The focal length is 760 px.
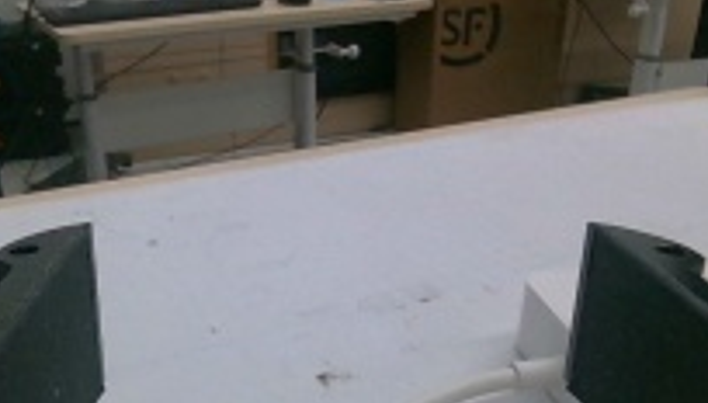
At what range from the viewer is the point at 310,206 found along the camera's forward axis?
44.3 cm

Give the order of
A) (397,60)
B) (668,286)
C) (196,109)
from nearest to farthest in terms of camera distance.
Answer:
(668,286) → (196,109) → (397,60)

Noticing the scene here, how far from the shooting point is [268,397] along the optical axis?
267 millimetres

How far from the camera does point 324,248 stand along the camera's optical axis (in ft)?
1.282

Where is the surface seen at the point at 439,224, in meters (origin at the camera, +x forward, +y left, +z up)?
(0.421, -0.045, -0.013)

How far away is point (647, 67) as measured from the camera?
2.399 metres

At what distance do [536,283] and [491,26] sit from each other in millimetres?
2610

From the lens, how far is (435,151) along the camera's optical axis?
21.35 inches

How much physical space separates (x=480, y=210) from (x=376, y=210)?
5.9 cm

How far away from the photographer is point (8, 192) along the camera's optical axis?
2382 mm

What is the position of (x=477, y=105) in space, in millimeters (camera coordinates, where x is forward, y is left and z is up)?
(2863, -439, 343)

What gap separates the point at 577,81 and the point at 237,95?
1.502m

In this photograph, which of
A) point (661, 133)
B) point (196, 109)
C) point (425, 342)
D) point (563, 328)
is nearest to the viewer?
point (563, 328)

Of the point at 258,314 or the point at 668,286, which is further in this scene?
the point at 258,314

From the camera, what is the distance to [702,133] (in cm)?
58.4

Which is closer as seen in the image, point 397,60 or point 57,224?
point 57,224

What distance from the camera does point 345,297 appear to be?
0.340 metres

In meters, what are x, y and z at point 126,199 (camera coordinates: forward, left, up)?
(0.454, 0.140, 0.001)

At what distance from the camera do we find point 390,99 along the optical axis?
2.942 metres

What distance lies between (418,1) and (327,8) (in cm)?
20.5

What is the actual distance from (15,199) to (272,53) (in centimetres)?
218.5

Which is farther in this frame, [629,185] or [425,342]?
[629,185]
